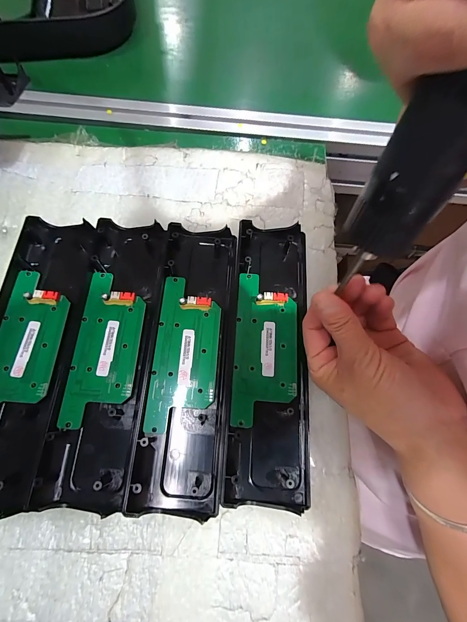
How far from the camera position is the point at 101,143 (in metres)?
0.339

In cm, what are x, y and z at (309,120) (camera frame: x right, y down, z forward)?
(9.5, -24.3, 38.1)

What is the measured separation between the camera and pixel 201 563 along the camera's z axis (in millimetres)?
191

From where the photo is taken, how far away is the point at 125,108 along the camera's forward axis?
0.366 meters

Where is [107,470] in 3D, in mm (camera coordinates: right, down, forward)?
(-99, 126, 205)

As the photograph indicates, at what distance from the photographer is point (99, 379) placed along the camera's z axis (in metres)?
0.224

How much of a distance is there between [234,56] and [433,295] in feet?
1.552

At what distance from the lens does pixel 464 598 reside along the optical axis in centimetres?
16.7

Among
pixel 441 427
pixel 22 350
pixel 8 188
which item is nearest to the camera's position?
pixel 441 427

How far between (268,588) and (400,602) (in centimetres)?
105.4

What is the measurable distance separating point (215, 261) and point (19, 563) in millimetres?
288

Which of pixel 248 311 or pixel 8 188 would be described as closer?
pixel 248 311

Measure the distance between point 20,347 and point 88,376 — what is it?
2.56 inches

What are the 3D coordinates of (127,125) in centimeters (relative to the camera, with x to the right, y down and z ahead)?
(-13.5, -23.1, 35.8)

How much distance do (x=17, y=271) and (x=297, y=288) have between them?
0.267m

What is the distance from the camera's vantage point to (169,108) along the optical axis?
0.370m

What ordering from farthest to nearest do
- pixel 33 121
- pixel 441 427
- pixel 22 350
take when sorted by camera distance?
pixel 33 121 > pixel 22 350 > pixel 441 427

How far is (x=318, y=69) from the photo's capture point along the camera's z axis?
1.565 ft

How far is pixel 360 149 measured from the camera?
0.380 metres

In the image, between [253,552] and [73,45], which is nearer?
[253,552]

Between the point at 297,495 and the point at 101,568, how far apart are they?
0.152 metres

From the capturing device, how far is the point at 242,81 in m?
0.466

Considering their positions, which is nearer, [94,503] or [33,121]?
[94,503]
